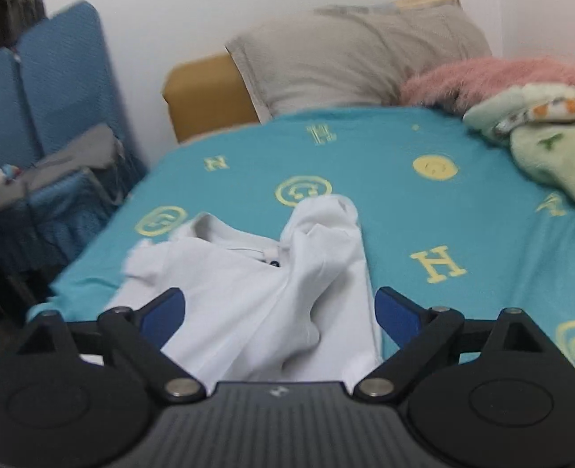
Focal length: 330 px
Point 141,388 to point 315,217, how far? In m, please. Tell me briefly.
0.256 meters or so.

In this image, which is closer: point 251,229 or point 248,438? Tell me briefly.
point 248,438

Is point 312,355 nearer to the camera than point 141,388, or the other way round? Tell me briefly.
That's point 141,388.

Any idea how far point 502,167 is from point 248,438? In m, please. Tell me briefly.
It's about 0.514 meters.

